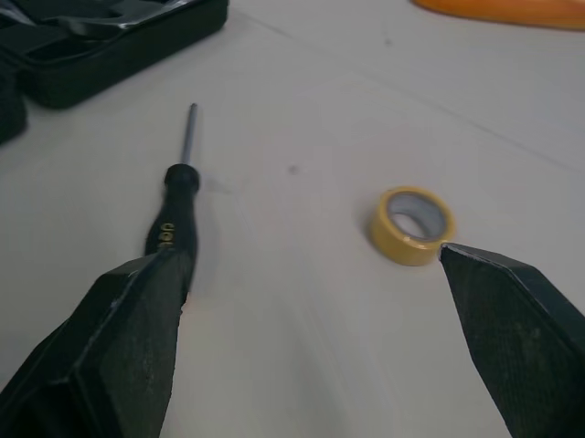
1. Which of the point at (167, 21) and the point at (384, 240) is the camera farther from? Answer in a sentence.
Between the point at (167, 21) and the point at (384, 240), the object deeper in the scene is the point at (167, 21).
2. Which one is farther, camera-wise: the point at (146, 239) or the point at (40, 112)? Answer in a sentence.
Checking the point at (146, 239) against the point at (40, 112), the farther from the camera turns out to be the point at (40, 112).
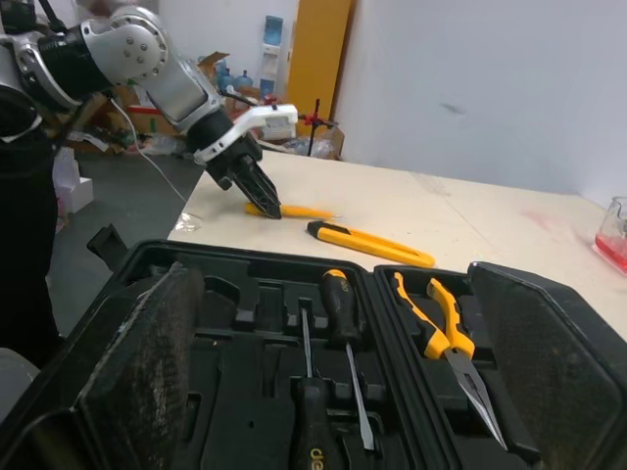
3. Which of the point at (555, 242) and the point at (452, 309) is the camera farther from? Answer in a sentence.
Between the point at (555, 242) and the point at (452, 309), the object deeper in the scene is the point at (555, 242).
4. Which one is farther, camera-wise: the point at (181, 370) or the point at (288, 391)? Answer in a sentence.
Checking the point at (181, 370) against the point at (288, 391), the farther from the camera turns out to be the point at (288, 391).
